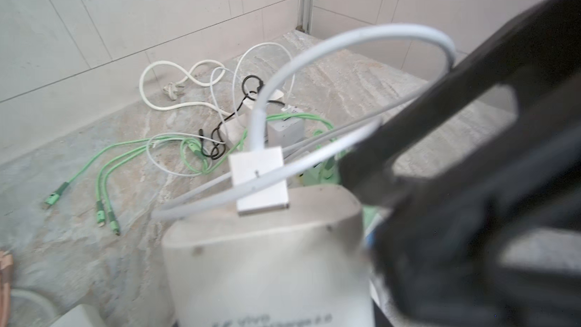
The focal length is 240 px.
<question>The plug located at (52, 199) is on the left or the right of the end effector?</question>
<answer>Going by the photo, left.</answer>
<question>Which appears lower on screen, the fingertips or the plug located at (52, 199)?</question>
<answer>The fingertips are lower in the camera image.</answer>
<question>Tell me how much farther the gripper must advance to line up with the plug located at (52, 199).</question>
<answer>199 mm forward.</answer>
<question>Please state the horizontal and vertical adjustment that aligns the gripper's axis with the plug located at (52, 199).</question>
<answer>You'd move 304 mm left and 114 mm down.</answer>
